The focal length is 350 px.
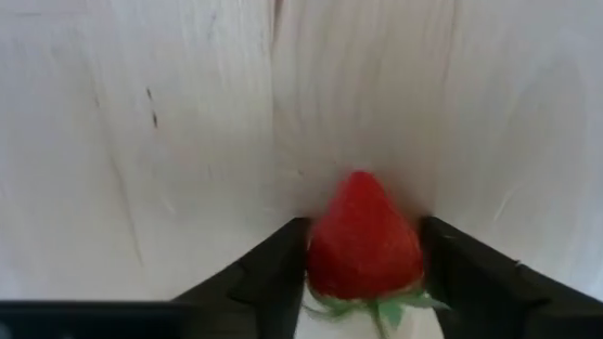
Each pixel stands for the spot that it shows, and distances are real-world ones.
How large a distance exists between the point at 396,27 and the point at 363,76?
0.013 metres

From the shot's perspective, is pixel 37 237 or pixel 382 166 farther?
pixel 37 237

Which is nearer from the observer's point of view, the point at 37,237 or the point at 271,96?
the point at 271,96

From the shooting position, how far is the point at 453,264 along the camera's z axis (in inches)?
2.78

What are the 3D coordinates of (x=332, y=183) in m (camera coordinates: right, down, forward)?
(0.009, 0.004, 0.097)

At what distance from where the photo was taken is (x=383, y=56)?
8.4cm

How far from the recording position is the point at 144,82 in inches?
3.70

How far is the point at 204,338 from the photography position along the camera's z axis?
37 mm

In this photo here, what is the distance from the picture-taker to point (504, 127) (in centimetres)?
8.6

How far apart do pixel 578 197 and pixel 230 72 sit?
99 millimetres

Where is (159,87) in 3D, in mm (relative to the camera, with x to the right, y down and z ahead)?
(-37, -22, 94)

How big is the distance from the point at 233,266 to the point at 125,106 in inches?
2.20

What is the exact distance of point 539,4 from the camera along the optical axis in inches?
2.98

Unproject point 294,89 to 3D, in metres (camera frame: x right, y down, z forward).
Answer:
(-0.002, -0.020, 0.090)

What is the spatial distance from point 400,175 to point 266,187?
3.8 cm

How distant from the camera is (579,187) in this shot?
89mm

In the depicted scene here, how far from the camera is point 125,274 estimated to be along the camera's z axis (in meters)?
0.118

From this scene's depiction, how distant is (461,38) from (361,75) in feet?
0.081

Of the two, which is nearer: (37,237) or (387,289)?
(387,289)

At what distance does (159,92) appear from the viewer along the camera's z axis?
94mm

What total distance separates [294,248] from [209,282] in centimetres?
2.2
